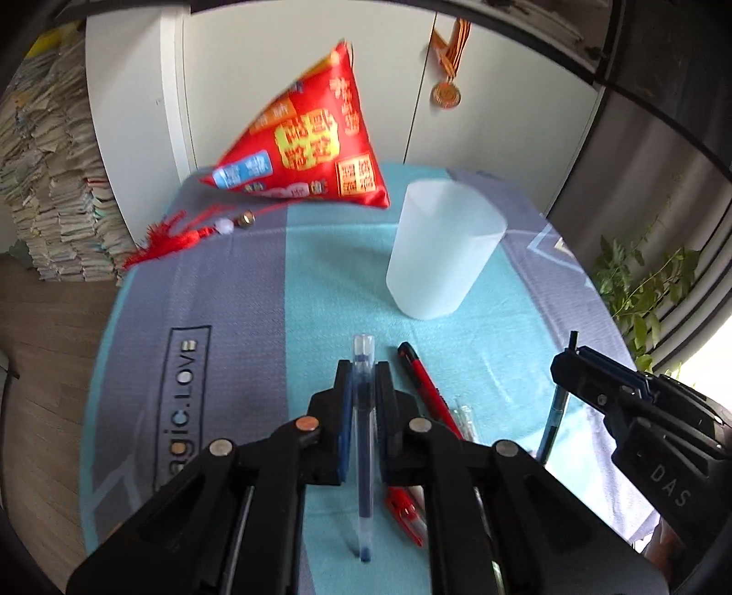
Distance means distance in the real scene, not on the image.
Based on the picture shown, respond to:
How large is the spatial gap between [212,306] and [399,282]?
159mm

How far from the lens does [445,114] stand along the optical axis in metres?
0.529

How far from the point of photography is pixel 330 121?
23.7 cm

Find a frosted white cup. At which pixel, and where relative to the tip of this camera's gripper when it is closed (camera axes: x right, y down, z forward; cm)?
(442, 256), offset (4.9, -6.2, 4.9)

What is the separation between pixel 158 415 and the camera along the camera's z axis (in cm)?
14.7

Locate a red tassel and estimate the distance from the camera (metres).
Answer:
(180,237), 0.247 metres

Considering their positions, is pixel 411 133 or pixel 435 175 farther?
pixel 411 133

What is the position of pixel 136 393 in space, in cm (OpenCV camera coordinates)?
(-17.7, 7.2, 15.1)

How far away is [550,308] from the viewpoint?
0.875 ft

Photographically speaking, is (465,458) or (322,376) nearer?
(465,458)

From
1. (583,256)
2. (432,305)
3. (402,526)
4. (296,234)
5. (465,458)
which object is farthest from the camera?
(583,256)

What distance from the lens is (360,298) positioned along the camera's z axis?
0.791 feet

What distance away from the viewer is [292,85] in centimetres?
22.8

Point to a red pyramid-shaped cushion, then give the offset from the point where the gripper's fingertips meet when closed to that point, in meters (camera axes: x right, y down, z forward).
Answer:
(307,142), offset (-0.058, -0.187, 0.108)

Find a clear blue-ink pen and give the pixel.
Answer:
(364, 440)

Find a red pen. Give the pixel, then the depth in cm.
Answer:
(423, 389), 18.8 cm

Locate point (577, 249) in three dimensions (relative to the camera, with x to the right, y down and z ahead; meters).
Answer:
(0.678, -0.161, 0.711)

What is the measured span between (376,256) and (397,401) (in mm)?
197

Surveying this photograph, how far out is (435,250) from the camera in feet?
0.584

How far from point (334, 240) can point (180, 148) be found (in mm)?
527

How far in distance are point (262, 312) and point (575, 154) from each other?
92.8cm

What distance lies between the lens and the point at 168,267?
0.750 ft
